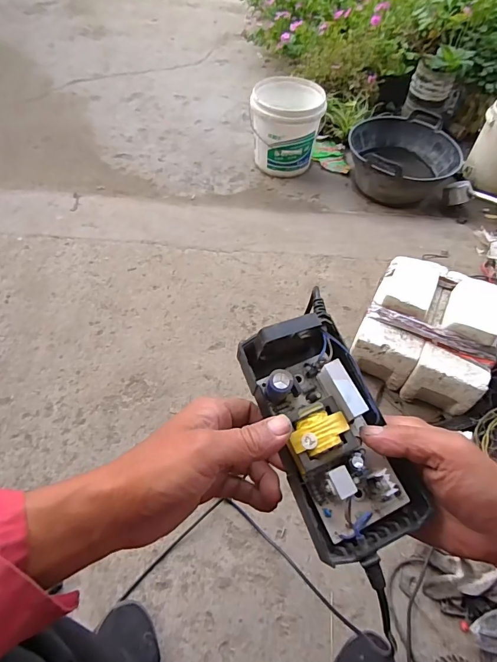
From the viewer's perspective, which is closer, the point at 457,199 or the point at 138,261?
the point at 138,261

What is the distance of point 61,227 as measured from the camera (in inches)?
43.07

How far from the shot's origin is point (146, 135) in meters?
1.484

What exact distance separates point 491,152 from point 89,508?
5.077ft

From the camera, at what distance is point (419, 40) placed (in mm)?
1479

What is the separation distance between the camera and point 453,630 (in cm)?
58.7

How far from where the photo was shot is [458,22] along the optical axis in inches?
51.30

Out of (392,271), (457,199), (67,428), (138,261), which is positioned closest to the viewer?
(67,428)

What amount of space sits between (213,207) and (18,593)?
1203 mm

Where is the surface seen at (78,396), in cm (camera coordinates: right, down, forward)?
(-35.0, 13.5, 78.6)

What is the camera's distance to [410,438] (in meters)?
0.263

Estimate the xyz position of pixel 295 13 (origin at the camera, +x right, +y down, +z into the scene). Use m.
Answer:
(0.204, -1.377, 1.653)

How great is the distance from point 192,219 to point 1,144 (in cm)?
84.0

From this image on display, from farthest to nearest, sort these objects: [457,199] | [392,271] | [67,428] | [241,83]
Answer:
[241,83]
[457,199]
[392,271]
[67,428]

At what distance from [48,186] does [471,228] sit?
54.47 inches

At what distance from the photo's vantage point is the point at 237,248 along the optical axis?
43.76 inches

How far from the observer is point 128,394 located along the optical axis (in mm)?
798

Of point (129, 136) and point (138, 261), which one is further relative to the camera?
point (129, 136)

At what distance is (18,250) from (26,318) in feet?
0.851

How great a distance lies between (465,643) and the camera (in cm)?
57.5

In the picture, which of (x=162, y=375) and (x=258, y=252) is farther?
(x=258, y=252)

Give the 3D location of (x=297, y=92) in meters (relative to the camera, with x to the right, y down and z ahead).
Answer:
(0.164, -0.801, 1.282)

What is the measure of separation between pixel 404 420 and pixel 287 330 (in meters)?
0.123
